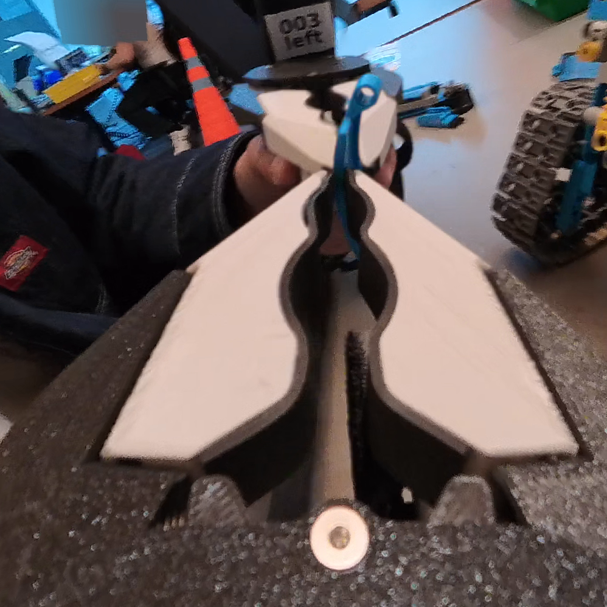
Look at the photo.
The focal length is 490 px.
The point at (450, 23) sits 25.6 inches from the camera.
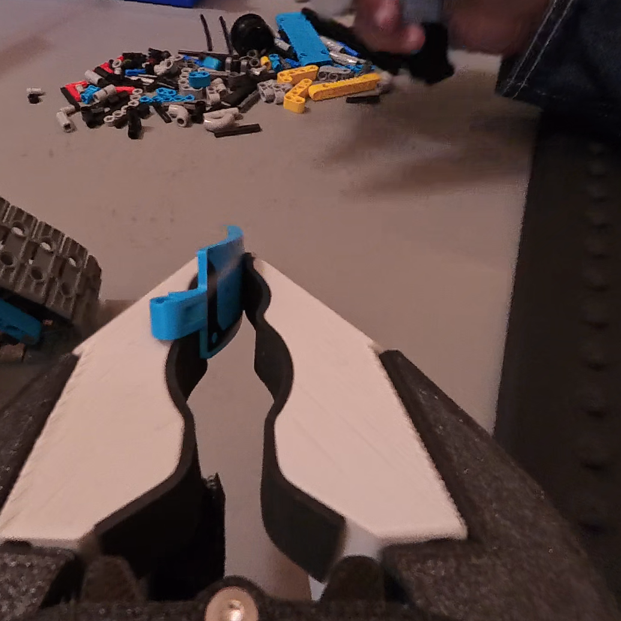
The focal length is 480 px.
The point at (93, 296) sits 7.9 inches from the camera.
